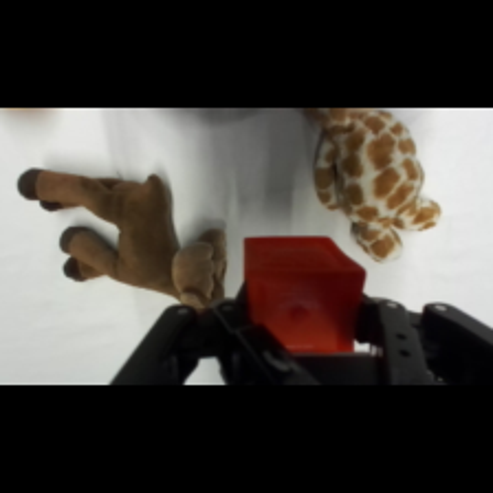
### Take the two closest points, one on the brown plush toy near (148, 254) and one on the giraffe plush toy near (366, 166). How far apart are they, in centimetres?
11 cm.

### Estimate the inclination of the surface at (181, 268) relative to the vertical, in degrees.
72°.

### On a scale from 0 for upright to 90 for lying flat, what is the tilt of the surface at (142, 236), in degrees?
69°.

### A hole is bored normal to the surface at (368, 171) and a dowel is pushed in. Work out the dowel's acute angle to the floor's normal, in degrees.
23°.

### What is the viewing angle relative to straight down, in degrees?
18°.

